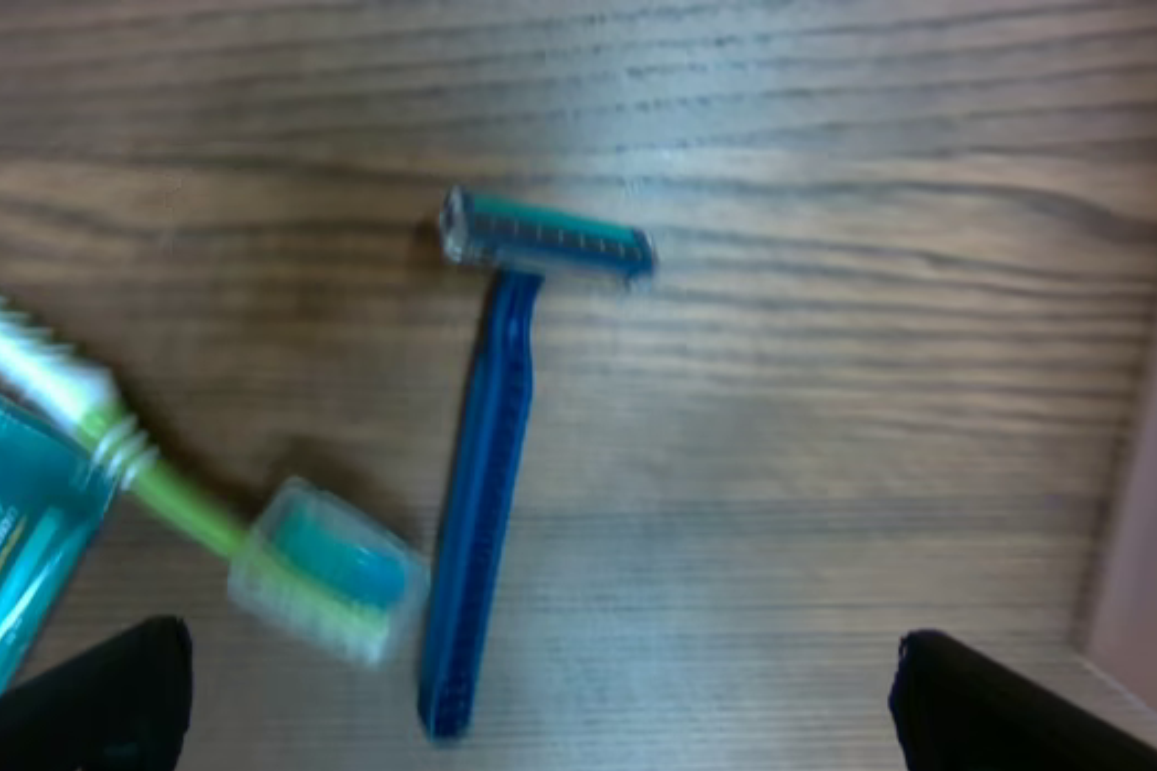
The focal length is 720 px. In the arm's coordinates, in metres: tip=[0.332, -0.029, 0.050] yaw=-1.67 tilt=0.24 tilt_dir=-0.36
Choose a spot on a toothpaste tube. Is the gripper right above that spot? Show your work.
Toothpaste tube: pixel (27, 493)
Going straight down, the gripper lands at: (525, 500)
Gap right in the picture ≈ -0.096 m
Gap up in the picture ≈ 0.006 m
Picture right, in the arm's axes = (cos(yaw), sin(yaw)) = (cos(-1.67), sin(-1.67)) = (-0.099, -0.995)
Picture up, in the arm's axes = (-sin(yaw), cos(yaw)) = (0.995, -0.099)
Move = gap right × picture right + gap up × picture up = -0.096 × (-0.099, -0.995) + 0.006 × (0.995, -0.099) = (0.015, 0.095) m
Goal = tip + move = (0.332, -0.029) + (0.015, 0.095) = (0.347, 0.066) m
Distance to move = √(0.015² + 0.095²) = 0.096 m
Lined up (within 0.02 m)? 0.096 ≥ 0.02, so no
